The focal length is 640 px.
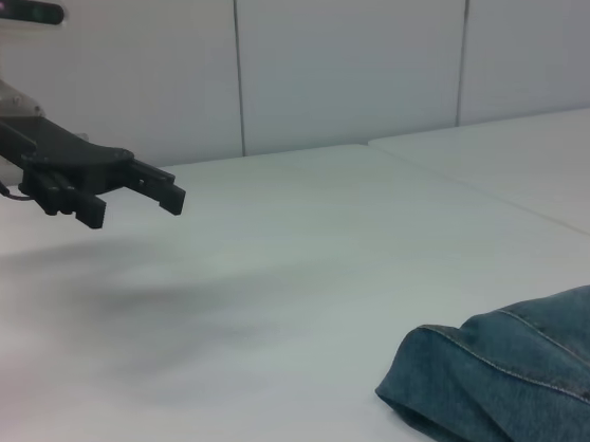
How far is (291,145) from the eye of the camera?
3.353 feet

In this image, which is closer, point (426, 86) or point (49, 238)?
point (49, 238)

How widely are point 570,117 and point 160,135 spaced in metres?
0.760

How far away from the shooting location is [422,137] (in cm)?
108.2

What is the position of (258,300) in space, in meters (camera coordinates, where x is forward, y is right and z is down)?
(0.534, -0.031, 0.067)

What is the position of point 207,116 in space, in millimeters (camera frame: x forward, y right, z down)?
(953, -129, -154)

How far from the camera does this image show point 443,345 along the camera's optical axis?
1.296 feet

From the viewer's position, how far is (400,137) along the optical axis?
1083mm

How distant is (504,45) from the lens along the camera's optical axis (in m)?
1.107

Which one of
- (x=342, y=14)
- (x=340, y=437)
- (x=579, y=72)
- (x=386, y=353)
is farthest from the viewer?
(x=579, y=72)

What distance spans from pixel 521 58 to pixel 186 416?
959mm

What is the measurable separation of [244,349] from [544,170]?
58.6 cm

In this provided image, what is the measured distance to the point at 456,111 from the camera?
1.119 metres

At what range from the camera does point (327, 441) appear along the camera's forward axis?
36.6 cm

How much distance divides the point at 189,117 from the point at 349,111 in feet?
0.858

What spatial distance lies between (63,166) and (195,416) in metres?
0.193

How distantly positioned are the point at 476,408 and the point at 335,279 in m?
0.228

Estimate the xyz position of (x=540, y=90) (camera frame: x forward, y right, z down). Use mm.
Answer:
(1172, 445, -236)

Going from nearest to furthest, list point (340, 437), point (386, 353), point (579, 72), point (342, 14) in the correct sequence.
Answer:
point (340, 437) → point (386, 353) → point (342, 14) → point (579, 72)

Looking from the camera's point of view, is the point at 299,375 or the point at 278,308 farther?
the point at 278,308

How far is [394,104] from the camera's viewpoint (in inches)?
41.95

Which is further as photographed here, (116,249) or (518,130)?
(518,130)

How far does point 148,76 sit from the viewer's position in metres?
0.899
